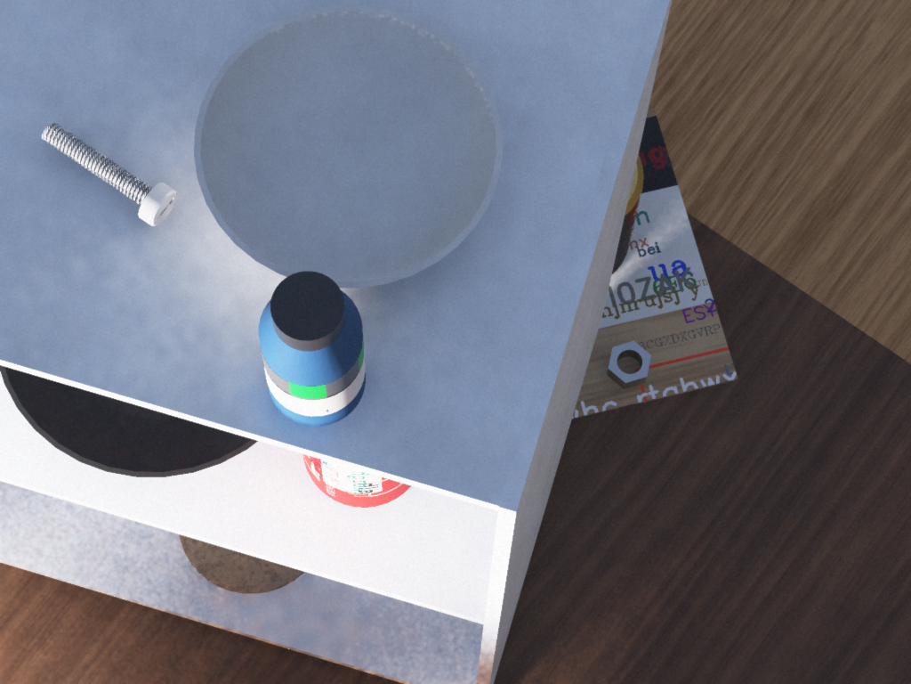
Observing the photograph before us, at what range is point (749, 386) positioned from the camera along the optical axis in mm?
1526

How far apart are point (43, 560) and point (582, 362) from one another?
0.369m

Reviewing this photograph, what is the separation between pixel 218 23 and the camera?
42.86 inches

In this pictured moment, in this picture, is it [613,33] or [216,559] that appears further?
[216,559]

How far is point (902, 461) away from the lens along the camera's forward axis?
4.956 feet

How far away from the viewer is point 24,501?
1.482 m

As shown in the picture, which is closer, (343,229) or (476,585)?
(343,229)

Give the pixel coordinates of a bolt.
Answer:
(114, 175)

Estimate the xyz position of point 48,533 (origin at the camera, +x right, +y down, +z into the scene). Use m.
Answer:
(-0.257, 0.121, 1.475)

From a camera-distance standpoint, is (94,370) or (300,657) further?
(300,657)

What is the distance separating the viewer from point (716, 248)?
5.110 ft

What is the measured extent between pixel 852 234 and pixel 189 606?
98.7 centimetres

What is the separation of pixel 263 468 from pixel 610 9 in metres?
0.326

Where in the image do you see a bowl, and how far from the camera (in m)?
(348,145), 1.065 m

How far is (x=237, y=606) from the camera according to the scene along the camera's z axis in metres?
1.462

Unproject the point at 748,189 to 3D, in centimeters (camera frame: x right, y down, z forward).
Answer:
(28.2, -14.7, 225.2)

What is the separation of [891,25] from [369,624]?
1.097 m

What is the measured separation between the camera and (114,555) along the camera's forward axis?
147.2 cm

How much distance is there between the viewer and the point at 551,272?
41.35 inches
